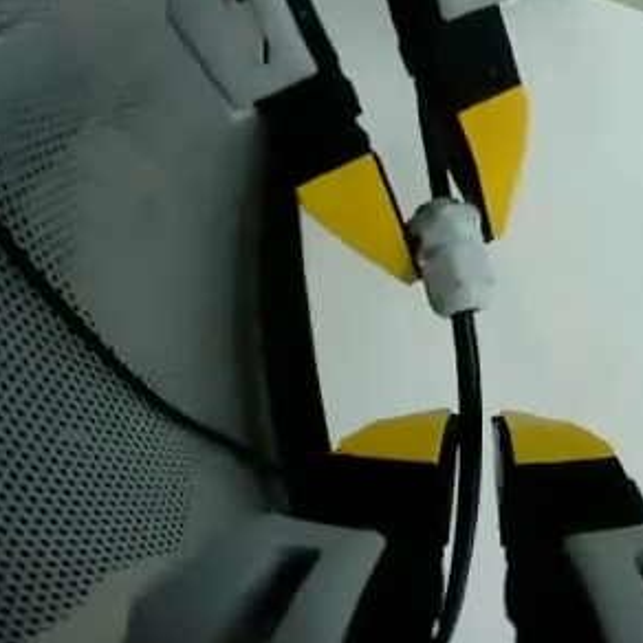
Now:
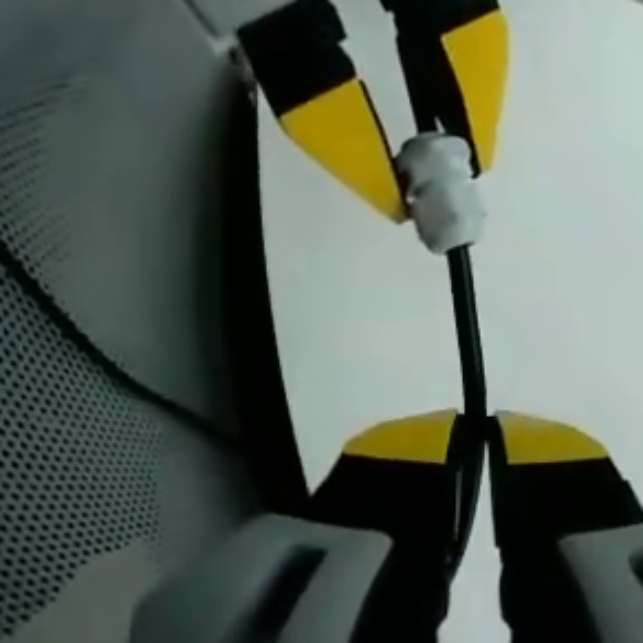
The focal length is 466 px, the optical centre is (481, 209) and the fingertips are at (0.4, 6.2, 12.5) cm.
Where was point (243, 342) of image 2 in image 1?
[280, 368]
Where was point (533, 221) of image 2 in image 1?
[567, 244]
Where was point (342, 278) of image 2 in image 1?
[381, 302]
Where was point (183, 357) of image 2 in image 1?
[220, 381]
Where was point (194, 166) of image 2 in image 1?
[231, 188]
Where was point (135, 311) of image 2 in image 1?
[170, 332]
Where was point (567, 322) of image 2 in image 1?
[600, 344]
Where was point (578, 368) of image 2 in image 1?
[611, 389]
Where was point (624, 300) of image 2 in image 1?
out of view
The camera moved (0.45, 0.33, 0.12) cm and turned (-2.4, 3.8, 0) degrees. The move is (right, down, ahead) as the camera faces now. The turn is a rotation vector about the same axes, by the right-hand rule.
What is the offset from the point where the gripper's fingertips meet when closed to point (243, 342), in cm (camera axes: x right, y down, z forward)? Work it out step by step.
In image 1: (280, 368)
Lens distortion: too large to triangulate
Estimated depth ≈ 21.2 cm
Right of the camera ≈ -12.4 cm
Down from the camera ≈ 6.9 cm
Offset = (right, down, depth) − fingertips = (-12.4, 6.9, 21.2) − (0.4, 6.2, 12.5) = (-12.8, 0.7, 8.7) cm
Would closing now pinch that exact spot? no
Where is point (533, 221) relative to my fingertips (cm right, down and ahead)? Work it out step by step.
In image 1: (567, 244)
Lens distortion: small
Corrected for the turn = (567, 244) rotated by (2.4, -3.8, 0) degrees = (535, 224)
Shift in y = 224 − 221 = 3 px, too small to triangulate
Estimated depth ≈ 33.4 cm
Right of the camera = (x − centre x) × depth / focal length = (533 − 481) × 33.4 / 466 = 3.7 cm
Down from the camera = (y − centre y) × depth / focal length = (221 − 209) × 33.4 / 466 = 0.9 cm
Offset = (right, down, depth) − fingertips = (3.7, 0.9, 33.4) − (0.4, 6.2, 12.5) = (3.3, -5.3, 20.9) cm
Would closing now pinch that exact spot? no
